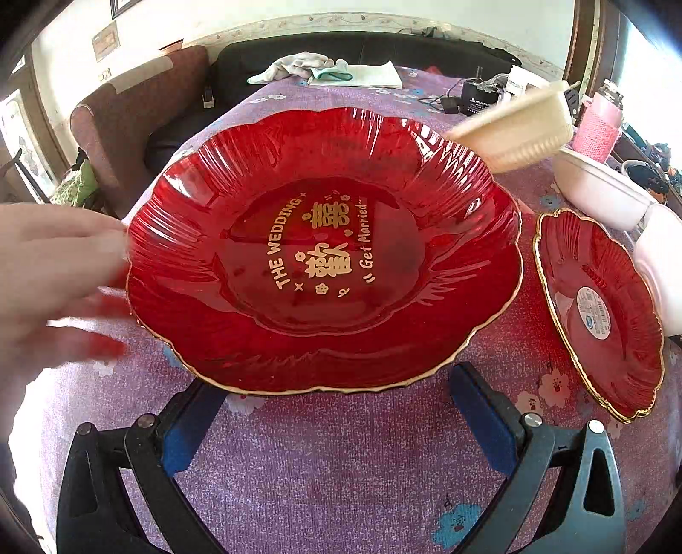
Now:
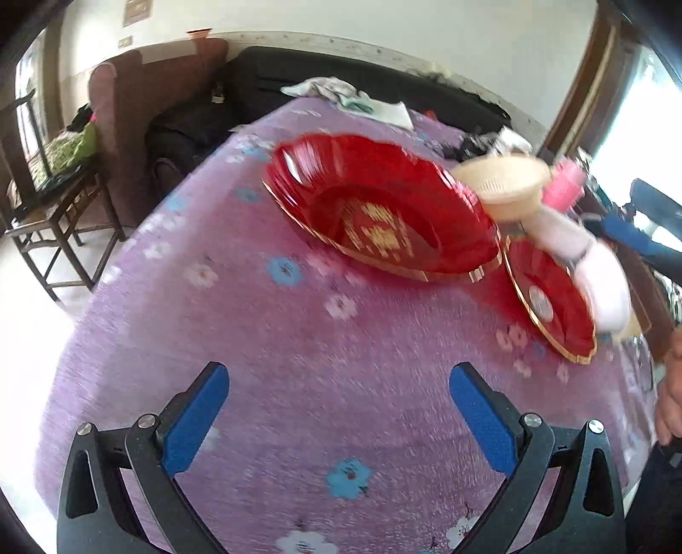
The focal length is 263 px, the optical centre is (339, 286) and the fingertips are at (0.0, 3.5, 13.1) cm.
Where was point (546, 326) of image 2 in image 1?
[596, 355]
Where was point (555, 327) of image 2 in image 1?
[611, 347]
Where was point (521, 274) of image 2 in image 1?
[567, 267]
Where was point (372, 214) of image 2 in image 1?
[317, 221]
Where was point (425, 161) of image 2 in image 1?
[393, 119]
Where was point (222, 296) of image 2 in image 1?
[120, 388]
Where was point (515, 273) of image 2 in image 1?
[552, 274]
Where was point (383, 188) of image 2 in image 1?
[340, 175]
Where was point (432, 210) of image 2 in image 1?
[413, 192]
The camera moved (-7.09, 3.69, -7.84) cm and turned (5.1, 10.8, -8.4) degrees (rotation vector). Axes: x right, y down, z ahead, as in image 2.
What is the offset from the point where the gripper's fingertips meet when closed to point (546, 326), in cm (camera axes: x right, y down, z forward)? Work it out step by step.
In image 1: (596, 355)
Lens distortion: too large to triangulate
Depth by eye ≈ 21.0 cm
Right of the camera ≈ 21.8 cm
Down from the camera ≈ 4.2 cm
From the fingertips = (right, down, depth) - fingertips = (21.8, 4.2, 21.0) - (0.0, 3.5, 13.1) = (21.8, 0.7, 7.9) cm
If I closed now, would that point be between the fingertips? no
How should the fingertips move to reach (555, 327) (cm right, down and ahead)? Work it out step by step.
In image 1: (611, 347)
Lens distortion: too large to triangulate
Depth by eye ≈ 21.4 cm
Right of the camera ≈ 23.8 cm
Down from the camera ≈ 4.5 cm
From the fingertips = (right, down, depth) - fingertips = (23.8, 4.5, 21.4) - (0.0, 3.5, 13.1) = (23.8, 1.0, 8.3) cm
If I closed now, would that point be between the fingertips? no
